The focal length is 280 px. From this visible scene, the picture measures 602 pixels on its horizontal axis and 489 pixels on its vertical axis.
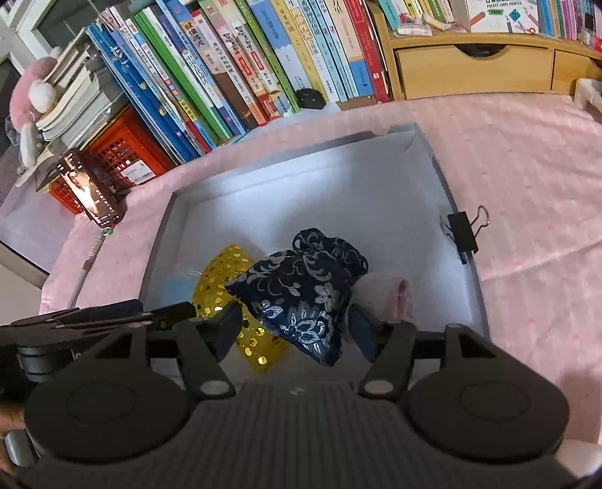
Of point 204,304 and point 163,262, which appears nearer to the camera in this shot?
point 204,304

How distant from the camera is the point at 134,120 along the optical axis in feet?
1.16

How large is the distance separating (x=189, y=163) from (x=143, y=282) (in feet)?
0.75

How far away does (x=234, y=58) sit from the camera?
32.2 centimetres

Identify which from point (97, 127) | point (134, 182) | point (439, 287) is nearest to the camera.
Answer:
point (439, 287)

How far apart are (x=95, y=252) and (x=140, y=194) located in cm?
13.5

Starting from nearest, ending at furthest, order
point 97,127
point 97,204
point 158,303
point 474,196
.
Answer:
1. point 474,196
2. point 158,303
3. point 97,127
4. point 97,204

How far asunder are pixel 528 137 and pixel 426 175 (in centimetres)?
15.3

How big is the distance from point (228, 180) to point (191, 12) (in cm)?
23.9

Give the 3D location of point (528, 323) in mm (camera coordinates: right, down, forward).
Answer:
(168, 61, 147)

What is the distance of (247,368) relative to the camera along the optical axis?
0.20 metres

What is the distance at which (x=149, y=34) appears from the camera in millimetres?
262

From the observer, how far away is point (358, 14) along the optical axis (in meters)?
0.25

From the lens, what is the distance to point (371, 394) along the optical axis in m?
0.06

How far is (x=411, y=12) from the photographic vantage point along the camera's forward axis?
0.833 feet

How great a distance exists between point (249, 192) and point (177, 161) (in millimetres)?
209

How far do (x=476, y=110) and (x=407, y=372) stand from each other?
1.104 ft

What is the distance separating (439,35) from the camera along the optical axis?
23.5 centimetres

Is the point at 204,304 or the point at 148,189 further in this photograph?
the point at 148,189

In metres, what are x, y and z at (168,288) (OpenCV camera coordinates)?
(-0.133, 0.050, 0.263)

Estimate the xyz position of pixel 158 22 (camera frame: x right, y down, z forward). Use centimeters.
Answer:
(-18.4, -28.8, 25.1)

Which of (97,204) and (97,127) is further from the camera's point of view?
(97,204)

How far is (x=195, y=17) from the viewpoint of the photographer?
0.840ft
